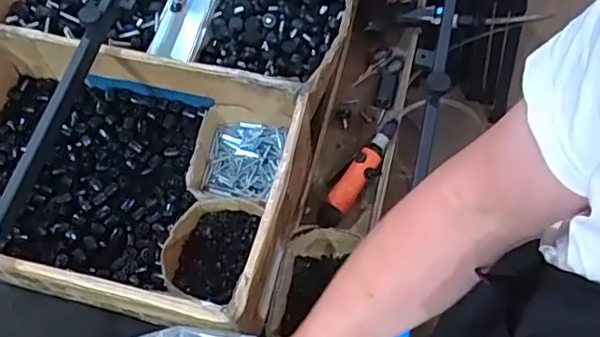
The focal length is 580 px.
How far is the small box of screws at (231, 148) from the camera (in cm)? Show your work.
Edges: (237, 106), (216, 198)
True span ≈ 14.7 cm
Span in the image = √((237 - 216)² + (198 - 106)²) = 94 px
Distance from the camera = focal length × true span / span in the image = 580 × 14.7 / 94 = 90.7 cm
